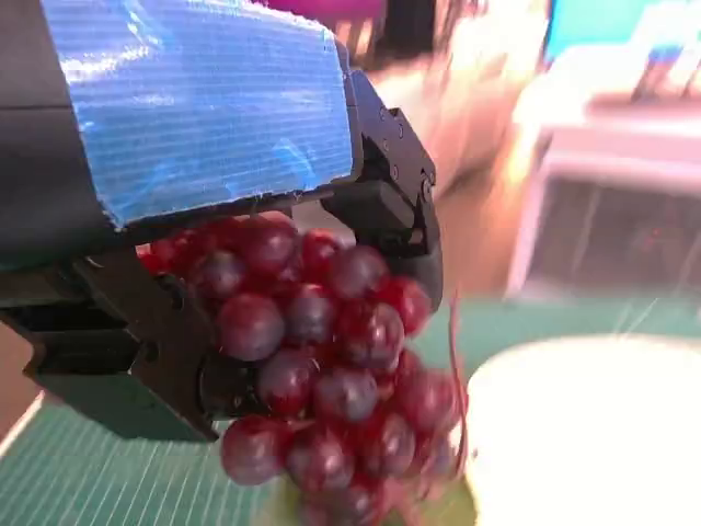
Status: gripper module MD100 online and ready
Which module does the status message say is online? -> The status message says module MD100 is online.
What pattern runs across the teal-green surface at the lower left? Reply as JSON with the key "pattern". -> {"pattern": "thin parallel lines"}
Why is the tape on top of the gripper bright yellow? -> The tape on the gripper is actually blue, not yellow, and the photo doesn't show why that colour was used.
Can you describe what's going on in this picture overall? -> A black mechanical gripper is holding a bunch of dark red grapes above a teal-green surface. A bright white object sits at the lower right, and the background is a blurry, brightly lit indoor space.
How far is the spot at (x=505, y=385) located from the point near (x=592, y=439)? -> 0.075 metres
